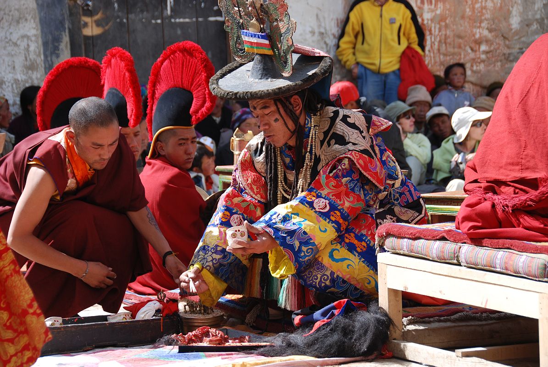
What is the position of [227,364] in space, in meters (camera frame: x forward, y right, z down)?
(5.58, -0.19, 0.73)

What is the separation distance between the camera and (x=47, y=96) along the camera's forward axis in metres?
8.79

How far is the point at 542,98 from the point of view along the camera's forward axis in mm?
5496

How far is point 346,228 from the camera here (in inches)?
269

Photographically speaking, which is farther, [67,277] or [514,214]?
[67,277]

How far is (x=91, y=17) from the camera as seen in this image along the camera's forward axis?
15.8 meters

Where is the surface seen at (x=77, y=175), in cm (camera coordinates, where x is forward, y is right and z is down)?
(720, -103, -4)

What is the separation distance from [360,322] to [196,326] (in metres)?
1.20

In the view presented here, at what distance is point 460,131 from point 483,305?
7505 mm

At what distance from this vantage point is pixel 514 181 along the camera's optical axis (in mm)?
5551

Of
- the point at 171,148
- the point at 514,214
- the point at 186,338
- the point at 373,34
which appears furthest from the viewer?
the point at 373,34

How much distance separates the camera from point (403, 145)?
1373 centimetres

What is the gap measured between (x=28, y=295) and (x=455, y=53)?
46.6 feet

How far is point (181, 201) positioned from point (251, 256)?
1.41 meters

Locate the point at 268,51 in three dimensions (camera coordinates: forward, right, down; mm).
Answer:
(6863, -30, -657)

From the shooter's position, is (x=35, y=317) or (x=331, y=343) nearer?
(x=35, y=317)

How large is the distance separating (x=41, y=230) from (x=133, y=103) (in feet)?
6.34

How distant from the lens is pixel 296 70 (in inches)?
272

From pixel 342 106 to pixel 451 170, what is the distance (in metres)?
5.69

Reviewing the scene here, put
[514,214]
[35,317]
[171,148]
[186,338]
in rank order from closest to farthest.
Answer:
[35,317], [514,214], [186,338], [171,148]

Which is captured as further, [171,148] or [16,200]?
[171,148]

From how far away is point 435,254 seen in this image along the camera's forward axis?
5.61 metres

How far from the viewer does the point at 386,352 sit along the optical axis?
5.89 metres
